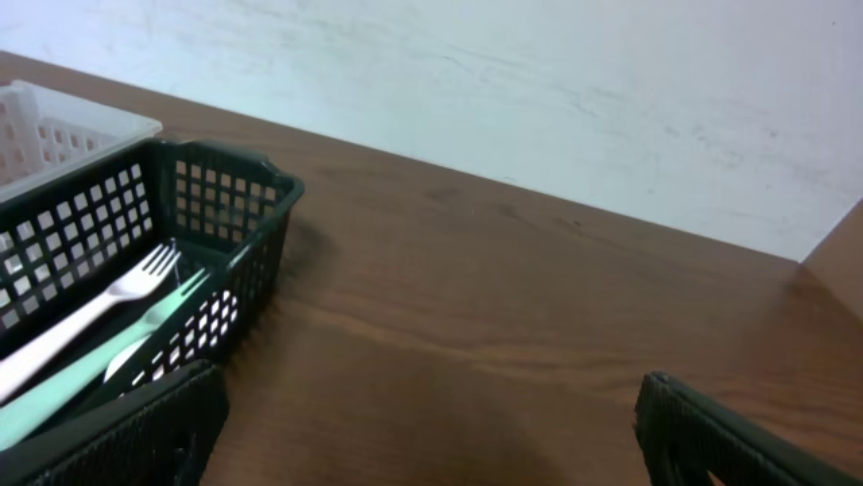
How far sideways must you move the gripper to be aligned with the mint fork seen at [41, 402]?
(a) 202 millimeters to the left
(b) 202 millimeters to the right
=> a
How much farther forward along the gripper's pointing direction is the mint fork seen at [41, 402] than the fingertips?
(a) 882 millimeters
(b) 423 millimeters
(c) 203 millimeters
(d) 97 millimeters
=> d
Looking down from my wrist, is the white fork seen at [142, 278] off to my left?
(a) No
(b) Yes
=> b
Given the gripper's current pointing direction, how far ahead of the fingertips is the white fork seen at [142, 278]?
(a) 203 millimeters
(b) 339 millimeters
(c) 566 millimeters
(d) 945 millimeters
=> a
